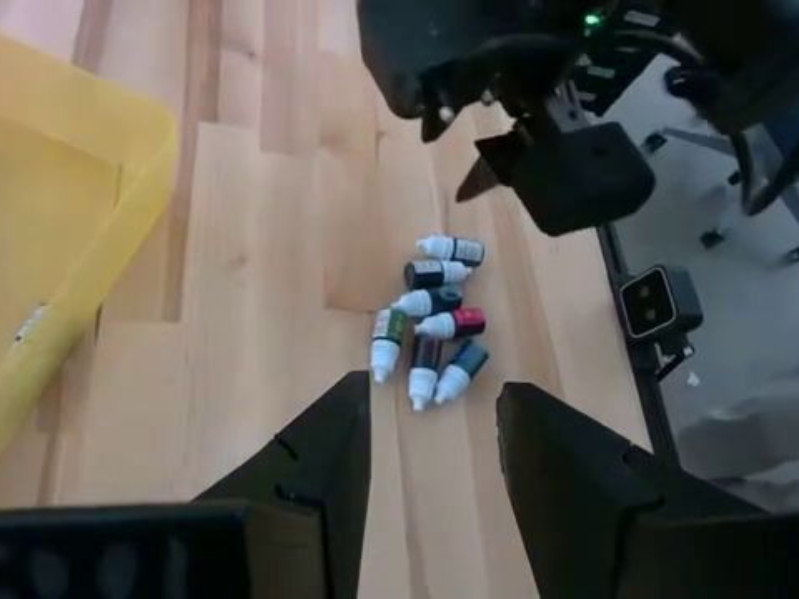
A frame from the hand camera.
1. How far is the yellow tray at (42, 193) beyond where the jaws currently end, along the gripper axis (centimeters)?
Moving straight along its axis, the tool tip reaches the level of the yellow tray at (42, 193) after 23.6 centimeters.
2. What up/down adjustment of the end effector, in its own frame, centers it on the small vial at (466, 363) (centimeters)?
The gripper's vertical error to the small vial at (466, 363), expressed in its own frame, is 9.8 centimeters down.
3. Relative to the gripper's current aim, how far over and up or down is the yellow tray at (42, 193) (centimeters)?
To face the yellow tray at (42, 193) head-on, the hand should translate 22.7 centimeters to the left and 0.7 centimeters up.
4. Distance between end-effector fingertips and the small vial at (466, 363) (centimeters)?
The straight-line distance between the gripper tips and the small vial at (466, 363) is 24.0 centimeters.
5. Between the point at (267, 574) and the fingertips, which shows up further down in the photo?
The point at (267, 574) is further down in the photo.
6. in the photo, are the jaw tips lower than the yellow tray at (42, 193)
Yes.
